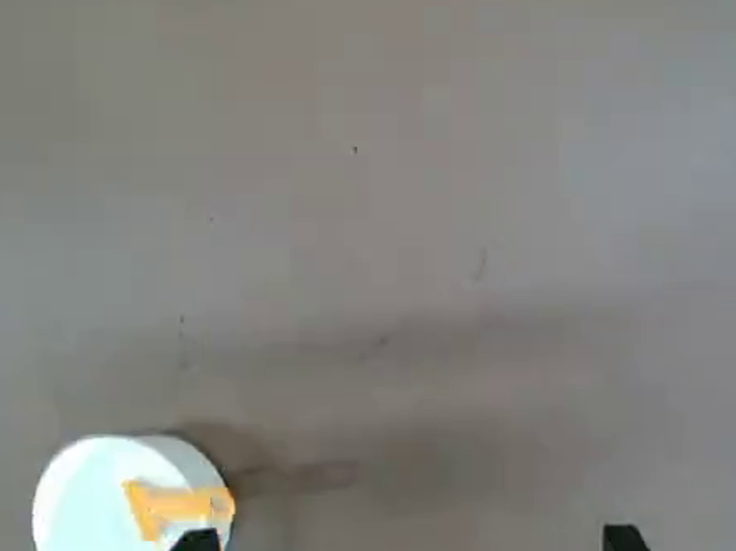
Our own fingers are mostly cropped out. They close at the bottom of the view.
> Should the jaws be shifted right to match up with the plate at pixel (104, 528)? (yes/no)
No
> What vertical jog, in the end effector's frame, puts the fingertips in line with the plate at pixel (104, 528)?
Down 12.1 centimetres
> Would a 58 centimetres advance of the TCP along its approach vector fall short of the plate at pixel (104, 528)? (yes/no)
No
